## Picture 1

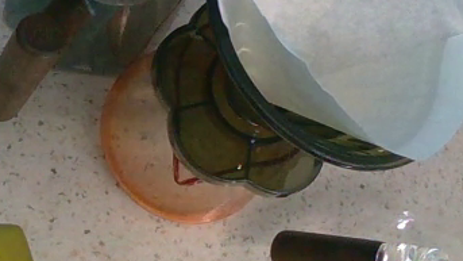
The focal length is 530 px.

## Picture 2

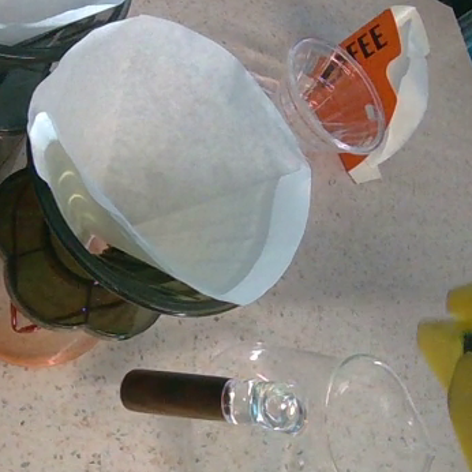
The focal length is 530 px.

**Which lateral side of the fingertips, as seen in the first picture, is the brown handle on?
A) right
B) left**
A

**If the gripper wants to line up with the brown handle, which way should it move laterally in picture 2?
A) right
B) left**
B

